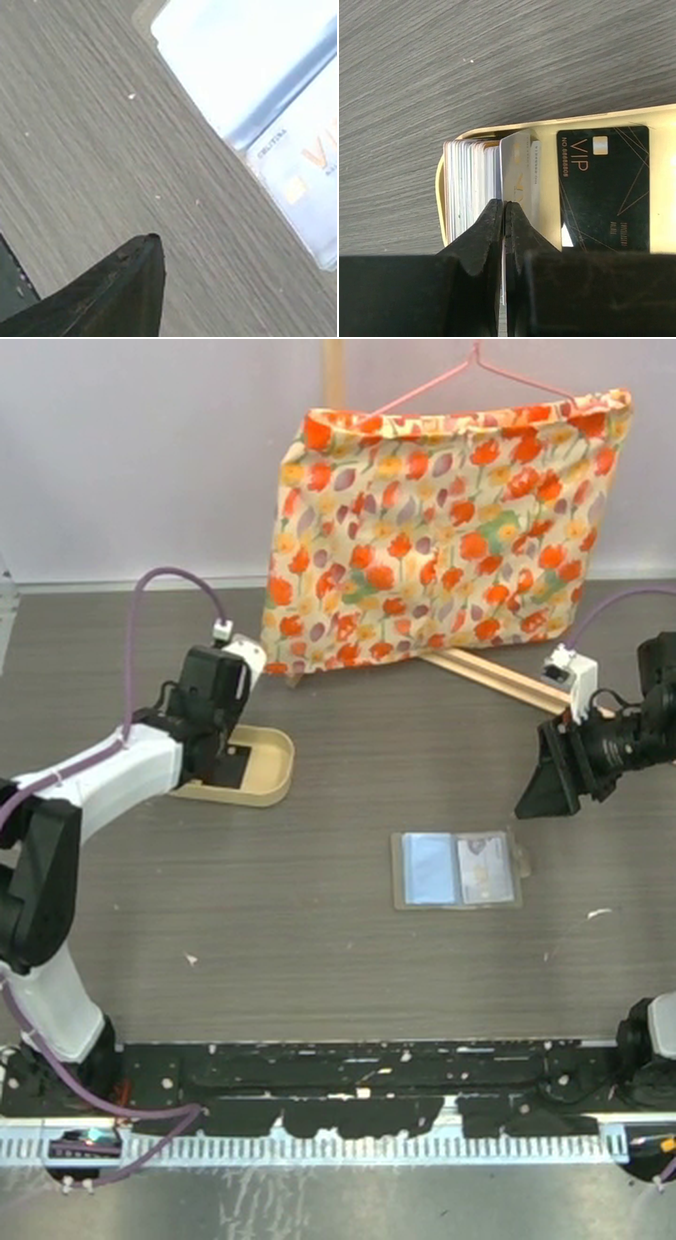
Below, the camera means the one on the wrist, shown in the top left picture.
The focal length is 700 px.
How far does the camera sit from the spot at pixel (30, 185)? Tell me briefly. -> Estimated at 39.7 centimetres.
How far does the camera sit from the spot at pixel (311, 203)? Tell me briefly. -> Estimated at 27.6 centimetres.
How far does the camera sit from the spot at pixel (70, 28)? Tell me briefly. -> Estimated at 36.3 centimetres.
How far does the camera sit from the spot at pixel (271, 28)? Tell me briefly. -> Estimated at 27.5 centimetres.
